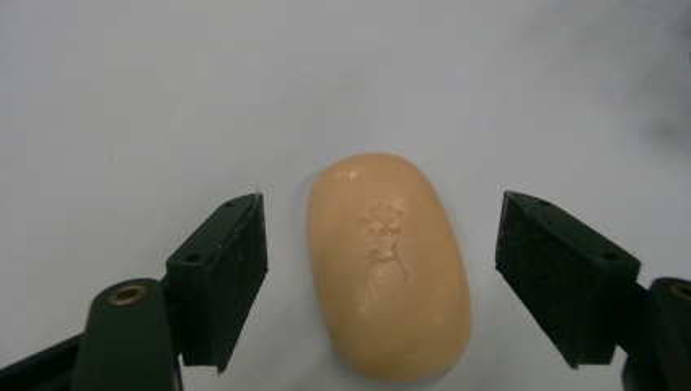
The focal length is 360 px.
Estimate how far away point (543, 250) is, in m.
0.08
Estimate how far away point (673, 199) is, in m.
0.17
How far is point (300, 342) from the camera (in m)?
0.14
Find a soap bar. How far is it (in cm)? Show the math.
Location: (390, 264)
Edge pixels: (314, 284), (459, 251)
Size in the image = √((459 − 314)² + (284 − 251)²) = 149 px
Real size ≈ 5.7 cm
Distance = focal length × real size / size in the image = 360 × 5.7 / 149 = 13.8 cm
